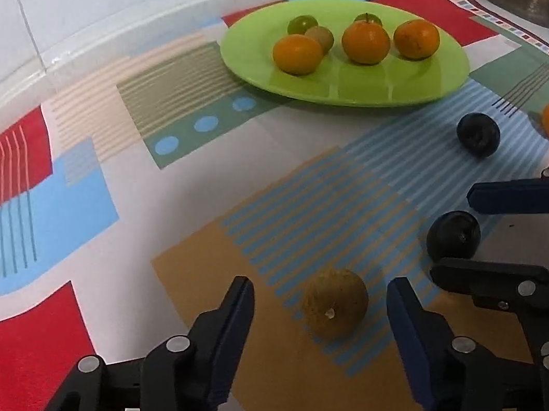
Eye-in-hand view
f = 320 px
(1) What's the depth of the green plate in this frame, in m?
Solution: 0.214
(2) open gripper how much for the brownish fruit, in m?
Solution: 0.026
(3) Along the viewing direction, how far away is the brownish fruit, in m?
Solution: 0.111
